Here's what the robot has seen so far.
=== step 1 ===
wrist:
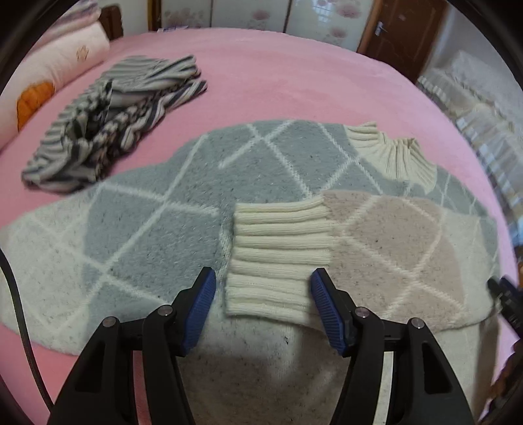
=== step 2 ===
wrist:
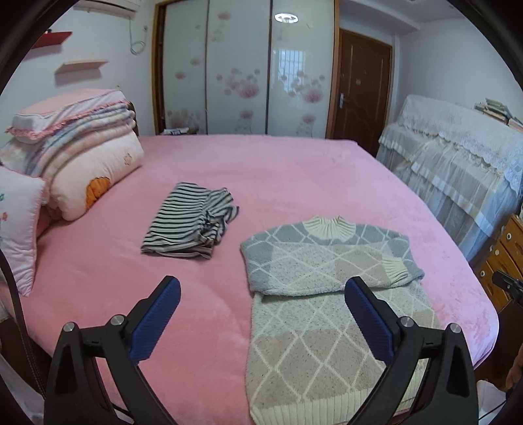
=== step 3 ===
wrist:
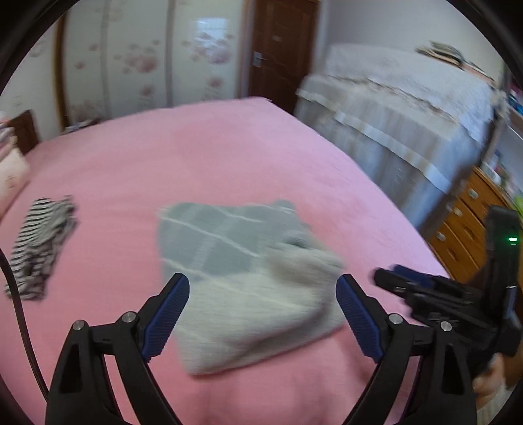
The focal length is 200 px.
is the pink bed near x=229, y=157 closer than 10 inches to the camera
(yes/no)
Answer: no
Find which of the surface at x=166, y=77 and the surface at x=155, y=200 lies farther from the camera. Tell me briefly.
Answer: My answer is the surface at x=166, y=77.
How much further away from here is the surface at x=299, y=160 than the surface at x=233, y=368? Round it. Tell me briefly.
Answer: Close to 15 inches.
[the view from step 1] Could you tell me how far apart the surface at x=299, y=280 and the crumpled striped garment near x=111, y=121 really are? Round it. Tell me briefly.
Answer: The distance is about 8 inches.
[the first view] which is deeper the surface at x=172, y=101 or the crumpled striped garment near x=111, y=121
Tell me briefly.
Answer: The surface at x=172, y=101, it's more distant.
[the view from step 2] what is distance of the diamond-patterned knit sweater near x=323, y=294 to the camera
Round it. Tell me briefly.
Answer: 15 inches from the camera.
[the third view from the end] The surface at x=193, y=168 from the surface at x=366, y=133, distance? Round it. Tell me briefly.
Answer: Estimated: 8 inches.
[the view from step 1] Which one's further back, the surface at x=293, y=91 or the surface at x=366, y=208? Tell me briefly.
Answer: The surface at x=293, y=91, by depth.
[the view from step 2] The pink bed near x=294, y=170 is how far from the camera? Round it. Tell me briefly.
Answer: I'd estimate 37 inches.
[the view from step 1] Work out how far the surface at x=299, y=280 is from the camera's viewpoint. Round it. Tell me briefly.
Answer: Somewhere near 4 inches.
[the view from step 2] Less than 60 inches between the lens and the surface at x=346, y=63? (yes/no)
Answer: no
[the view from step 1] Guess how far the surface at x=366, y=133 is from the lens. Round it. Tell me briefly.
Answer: It's 8 inches away.
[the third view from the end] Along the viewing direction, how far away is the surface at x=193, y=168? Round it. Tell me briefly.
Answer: It's 6 inches away.
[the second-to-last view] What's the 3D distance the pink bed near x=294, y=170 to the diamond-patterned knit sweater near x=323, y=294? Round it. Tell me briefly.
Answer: Just about 27 inches.
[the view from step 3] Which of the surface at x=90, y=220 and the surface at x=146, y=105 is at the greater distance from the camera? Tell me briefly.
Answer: The surface at x=146, y=105 is further.
